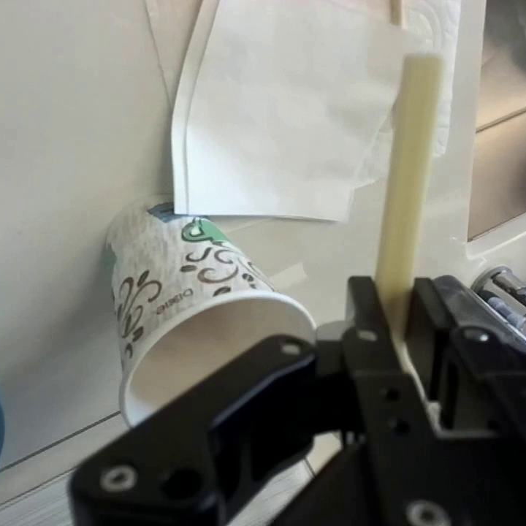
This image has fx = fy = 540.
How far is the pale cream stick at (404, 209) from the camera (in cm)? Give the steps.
Real size: about 1.0 cm
Edges: (384, 207), (421, 211)
Size in pixels = sqrt((421 - 384)^2 + (211 - 207)^2) = 37 px
Distance = focal length * real size / size in pixels = 540 * 1.0 / 37 = 14.6 cm
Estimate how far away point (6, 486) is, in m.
0.36
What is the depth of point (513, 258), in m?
0.48
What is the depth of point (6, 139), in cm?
24.5
